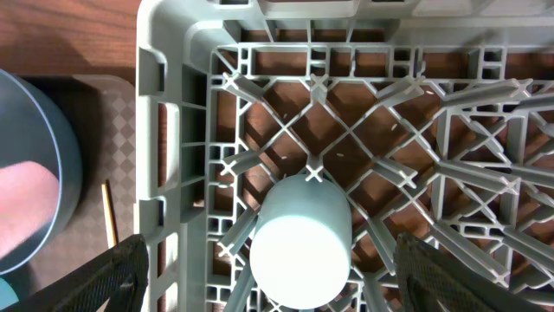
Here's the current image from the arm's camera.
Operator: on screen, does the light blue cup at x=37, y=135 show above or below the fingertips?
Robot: above
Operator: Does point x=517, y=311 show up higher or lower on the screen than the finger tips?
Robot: lower
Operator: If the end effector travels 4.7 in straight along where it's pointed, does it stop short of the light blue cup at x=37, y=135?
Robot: yep
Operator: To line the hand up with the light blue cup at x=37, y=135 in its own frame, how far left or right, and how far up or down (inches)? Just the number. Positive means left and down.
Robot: (+9.9, +1.3)
